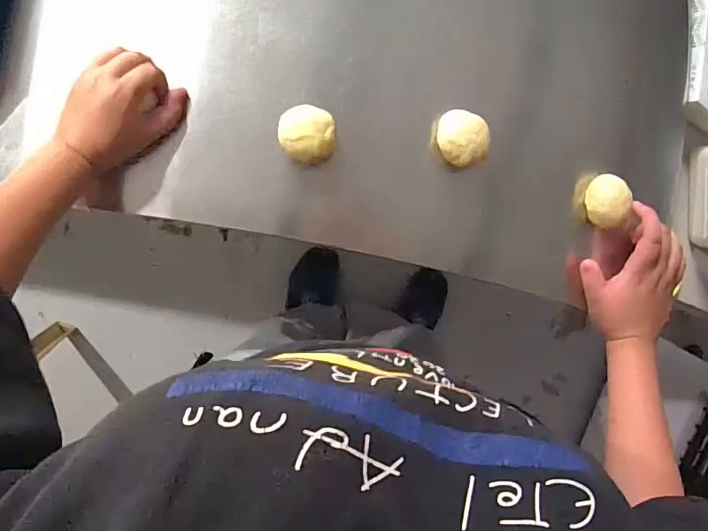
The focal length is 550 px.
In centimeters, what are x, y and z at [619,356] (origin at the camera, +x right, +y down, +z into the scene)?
(24.4, 6.9, 44.7)

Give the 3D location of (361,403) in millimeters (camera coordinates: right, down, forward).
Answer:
(3, 52, 201)

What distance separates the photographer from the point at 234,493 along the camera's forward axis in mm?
154

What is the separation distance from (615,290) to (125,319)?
1.113 meters

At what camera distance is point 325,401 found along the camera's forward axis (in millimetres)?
194

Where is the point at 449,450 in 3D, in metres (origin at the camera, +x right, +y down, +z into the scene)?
(0.040, 0.071, 0.206)

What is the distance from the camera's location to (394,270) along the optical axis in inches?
48.86

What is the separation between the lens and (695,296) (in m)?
0.541

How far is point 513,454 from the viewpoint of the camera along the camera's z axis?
209mm

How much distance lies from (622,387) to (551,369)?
1.021 m

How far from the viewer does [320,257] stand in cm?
136.6

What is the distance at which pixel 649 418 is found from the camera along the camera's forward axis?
402 millimetres

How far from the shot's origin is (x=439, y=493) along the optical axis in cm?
19.3

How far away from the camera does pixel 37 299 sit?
1.231m

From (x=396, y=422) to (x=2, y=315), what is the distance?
24.6cm

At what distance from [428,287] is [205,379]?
1.103 meters
